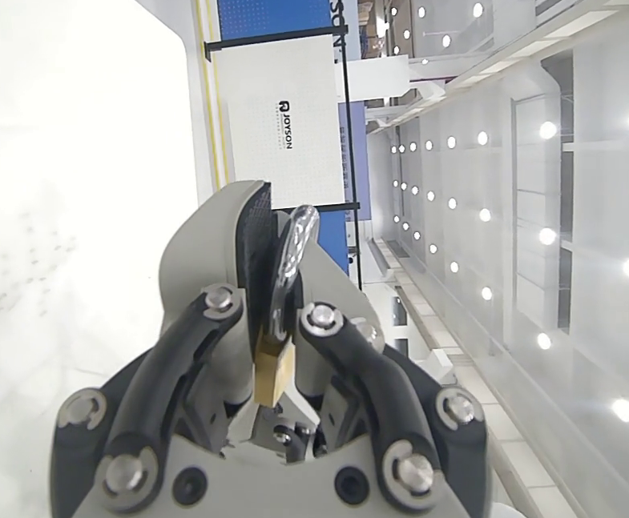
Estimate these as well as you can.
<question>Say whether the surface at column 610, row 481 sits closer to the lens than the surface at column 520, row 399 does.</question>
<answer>Yep</answer>
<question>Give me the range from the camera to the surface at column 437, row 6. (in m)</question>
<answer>The camera is 7.87 m from the surface at column 437, row 6.</answer>
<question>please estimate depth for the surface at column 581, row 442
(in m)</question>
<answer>I'd estimate 6.07 m.</answer>
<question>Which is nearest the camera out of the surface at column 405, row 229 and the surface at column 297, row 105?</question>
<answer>the surface at column 297, row 105</answer>
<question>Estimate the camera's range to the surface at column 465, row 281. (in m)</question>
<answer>Looks like 8.64 m.</answer>
